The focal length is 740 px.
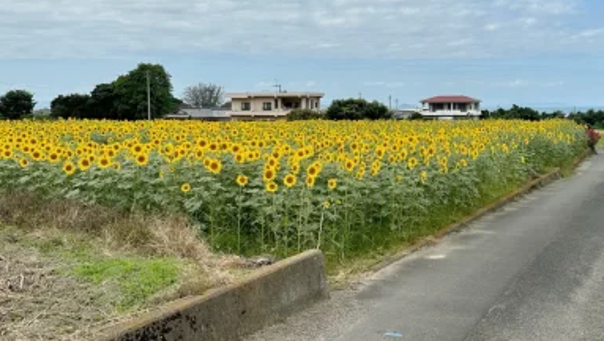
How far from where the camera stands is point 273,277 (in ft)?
19.2

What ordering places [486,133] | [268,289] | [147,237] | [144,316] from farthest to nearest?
1. [486,133]
2. [147,237]
3. [268,289]
4. [144,316]

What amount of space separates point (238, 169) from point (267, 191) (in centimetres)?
81

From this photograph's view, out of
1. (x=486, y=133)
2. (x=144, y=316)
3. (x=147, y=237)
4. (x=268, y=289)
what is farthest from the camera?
(x=486, y=133)

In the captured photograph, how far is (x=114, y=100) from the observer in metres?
79.2

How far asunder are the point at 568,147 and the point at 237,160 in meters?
17.8

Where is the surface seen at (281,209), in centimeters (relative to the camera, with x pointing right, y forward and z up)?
(-20, 753, -39)

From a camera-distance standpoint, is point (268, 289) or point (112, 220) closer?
point (268, 289)

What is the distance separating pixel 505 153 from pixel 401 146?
4.44 meters

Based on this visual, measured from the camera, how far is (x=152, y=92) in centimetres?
8046

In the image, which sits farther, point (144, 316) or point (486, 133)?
point (486, 133)

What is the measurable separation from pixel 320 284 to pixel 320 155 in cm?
356

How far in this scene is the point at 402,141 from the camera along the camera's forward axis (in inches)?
478

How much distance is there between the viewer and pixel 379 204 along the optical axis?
9.24 meters

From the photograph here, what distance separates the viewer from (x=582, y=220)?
11.2 m

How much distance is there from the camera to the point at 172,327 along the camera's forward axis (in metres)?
4.84

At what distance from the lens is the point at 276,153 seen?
8.61 metres

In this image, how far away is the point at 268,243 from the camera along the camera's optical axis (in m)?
7.82

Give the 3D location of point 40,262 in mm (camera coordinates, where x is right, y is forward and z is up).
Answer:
(-2016, 5972, -711)

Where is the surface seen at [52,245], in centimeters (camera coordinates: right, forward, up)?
(-215, 667, -65)

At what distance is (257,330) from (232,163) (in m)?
3.06

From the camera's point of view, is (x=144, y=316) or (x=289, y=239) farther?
(x=289, y=239)

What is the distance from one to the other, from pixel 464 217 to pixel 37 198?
236 inches
